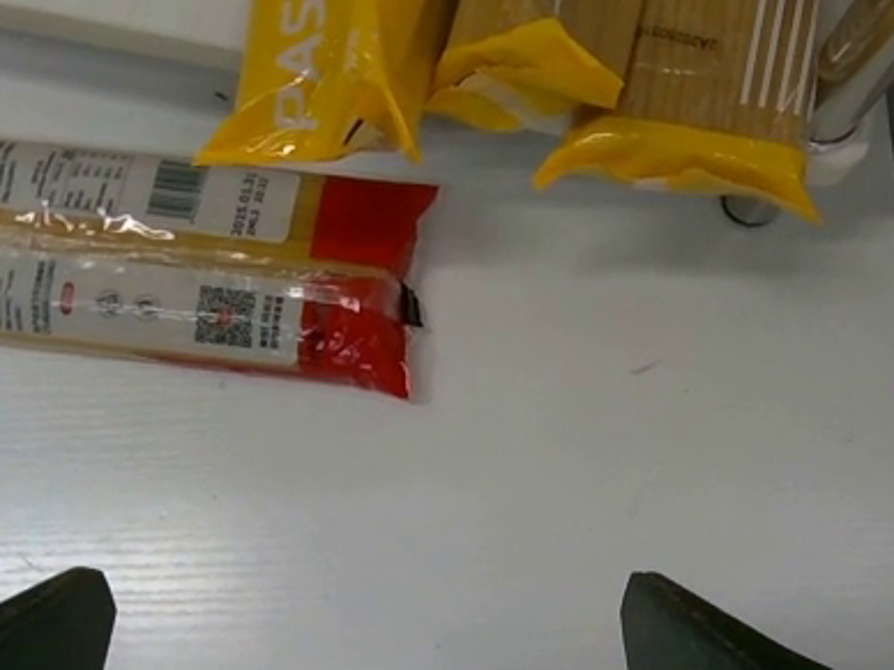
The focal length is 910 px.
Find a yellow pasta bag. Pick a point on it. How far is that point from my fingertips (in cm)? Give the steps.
Where the fingertips would meet: pixel (362, 589), depth ≈ 14.9 cm
Yellow pasta bag: pixel (355, 5), depth ≈ 27.5 cm
Forward = object depth − fingertip depth = 27.5 − 14.9 = 12.6 cm
Right of the fingertips ≈ -0.7 cm
Down from the fingertips ≈ -16.2 cm
Distance = √(forward² + right² + down²) = √(12.6² + (-0.7)² + (-16.2)²) = 20.5 cm
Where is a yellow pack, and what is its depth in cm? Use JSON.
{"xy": [540, 51], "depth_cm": 26.0}
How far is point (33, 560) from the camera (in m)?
0.366
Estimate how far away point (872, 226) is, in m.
0.380
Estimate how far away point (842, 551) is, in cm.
35.9
